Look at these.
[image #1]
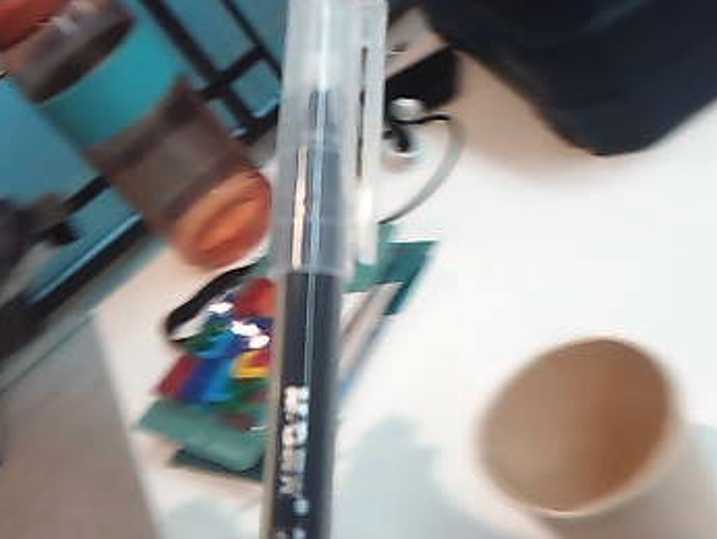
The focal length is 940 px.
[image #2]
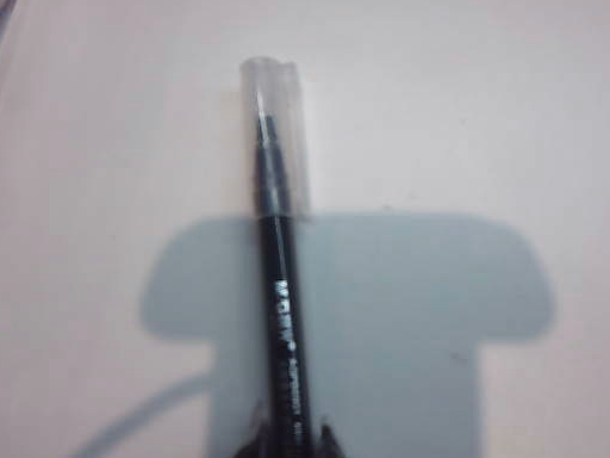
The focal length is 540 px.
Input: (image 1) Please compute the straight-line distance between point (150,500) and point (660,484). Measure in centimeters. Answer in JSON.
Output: {"answer_cm": 38.7}
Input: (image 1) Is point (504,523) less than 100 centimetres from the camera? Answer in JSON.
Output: {"answer": true}
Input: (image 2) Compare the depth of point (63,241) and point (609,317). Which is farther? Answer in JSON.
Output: {"answer": "point (63,241)"}
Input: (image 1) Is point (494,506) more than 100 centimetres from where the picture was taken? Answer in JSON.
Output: {"answer": false}
